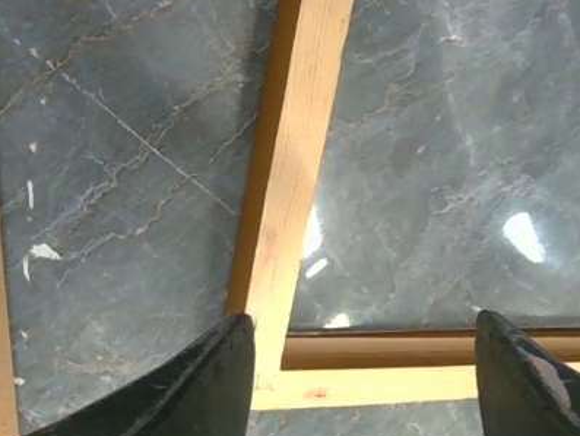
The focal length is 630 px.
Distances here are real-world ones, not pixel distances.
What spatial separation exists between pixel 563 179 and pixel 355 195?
90 millimetres

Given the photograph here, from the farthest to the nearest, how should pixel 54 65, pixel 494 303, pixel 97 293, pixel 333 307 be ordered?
1. pixel 494 303
2. pixel 333 307
3. pixel 97 293
4. pixel 54 65

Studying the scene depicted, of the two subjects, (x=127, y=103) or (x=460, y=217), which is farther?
(x=460, y=217)

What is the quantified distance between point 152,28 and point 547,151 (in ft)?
0.48

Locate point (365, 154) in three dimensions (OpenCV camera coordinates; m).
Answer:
(0.026, -0.021, 0.210)

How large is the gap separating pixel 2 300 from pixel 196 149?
0.222 feet

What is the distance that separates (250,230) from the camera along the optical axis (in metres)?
0.19

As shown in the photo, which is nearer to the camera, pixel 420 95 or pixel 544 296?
pixel 420 95

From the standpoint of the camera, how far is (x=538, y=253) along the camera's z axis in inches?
9.78

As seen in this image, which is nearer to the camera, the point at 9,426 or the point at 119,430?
the point at 119,430

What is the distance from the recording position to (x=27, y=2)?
167mm

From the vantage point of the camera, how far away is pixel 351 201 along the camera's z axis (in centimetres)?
21.4

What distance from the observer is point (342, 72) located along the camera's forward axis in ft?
0.65

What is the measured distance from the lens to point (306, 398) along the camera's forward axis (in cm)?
21.0

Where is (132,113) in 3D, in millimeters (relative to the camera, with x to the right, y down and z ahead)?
(-43, -29, 184)

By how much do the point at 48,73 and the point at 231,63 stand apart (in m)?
0.05

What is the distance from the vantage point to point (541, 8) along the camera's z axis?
21.2cm

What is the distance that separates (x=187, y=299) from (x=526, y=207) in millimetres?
132

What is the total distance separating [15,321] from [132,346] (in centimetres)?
3.4

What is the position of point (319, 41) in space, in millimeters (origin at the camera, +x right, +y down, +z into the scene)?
(8, -47, 173)

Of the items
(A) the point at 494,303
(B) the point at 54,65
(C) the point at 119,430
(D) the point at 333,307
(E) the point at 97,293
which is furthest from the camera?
(A) the point at 494,303

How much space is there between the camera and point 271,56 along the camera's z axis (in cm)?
18.8

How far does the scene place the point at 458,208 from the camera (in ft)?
0.75
